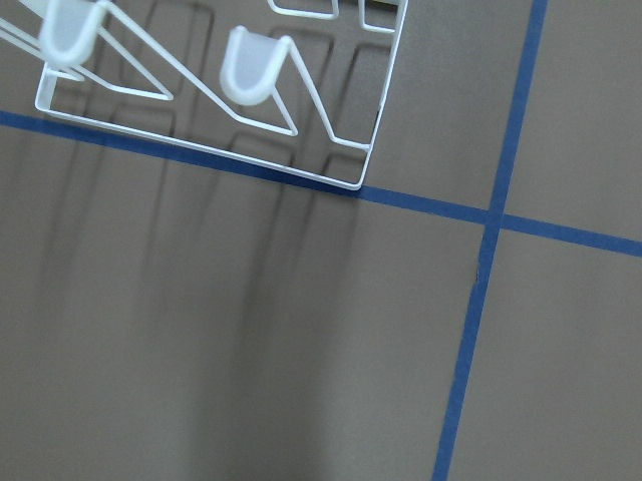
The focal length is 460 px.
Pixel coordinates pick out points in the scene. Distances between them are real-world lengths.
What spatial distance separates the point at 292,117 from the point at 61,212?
0.17 meters

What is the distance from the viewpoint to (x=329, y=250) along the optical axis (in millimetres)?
313

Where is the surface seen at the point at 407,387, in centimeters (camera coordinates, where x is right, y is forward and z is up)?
(5.7, 30.8, -9.9)

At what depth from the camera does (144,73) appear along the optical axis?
271mm

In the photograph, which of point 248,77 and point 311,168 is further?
point 311,168

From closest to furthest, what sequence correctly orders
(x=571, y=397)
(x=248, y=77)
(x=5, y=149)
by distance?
1. (x=248, y=77)
2. (x=571, y=397)
3. (x=5, y=149)

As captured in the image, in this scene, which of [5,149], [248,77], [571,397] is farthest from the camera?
[5,149]

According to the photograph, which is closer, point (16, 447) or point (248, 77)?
point (248, 77)

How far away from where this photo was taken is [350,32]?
317 millimetres

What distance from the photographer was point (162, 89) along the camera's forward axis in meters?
0.29

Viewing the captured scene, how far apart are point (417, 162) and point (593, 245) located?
0.13m

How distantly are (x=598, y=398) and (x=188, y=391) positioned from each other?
0.27 meters

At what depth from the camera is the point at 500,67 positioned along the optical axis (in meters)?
0.31

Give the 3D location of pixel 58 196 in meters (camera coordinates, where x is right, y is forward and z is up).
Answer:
(-0.184, 0.323, 0.029)

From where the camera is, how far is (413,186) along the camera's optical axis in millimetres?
311

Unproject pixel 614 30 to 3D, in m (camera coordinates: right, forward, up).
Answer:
(0.196, 0.309, 0.140)

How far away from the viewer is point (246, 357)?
31.4cm

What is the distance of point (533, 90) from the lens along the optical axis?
0.31 m

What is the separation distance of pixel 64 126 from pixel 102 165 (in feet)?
0.13

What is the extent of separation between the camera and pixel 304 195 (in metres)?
0.32

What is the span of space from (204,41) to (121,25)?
6.0 centimetres

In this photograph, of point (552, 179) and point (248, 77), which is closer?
point (248, 77)

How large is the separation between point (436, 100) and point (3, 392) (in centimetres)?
36.0
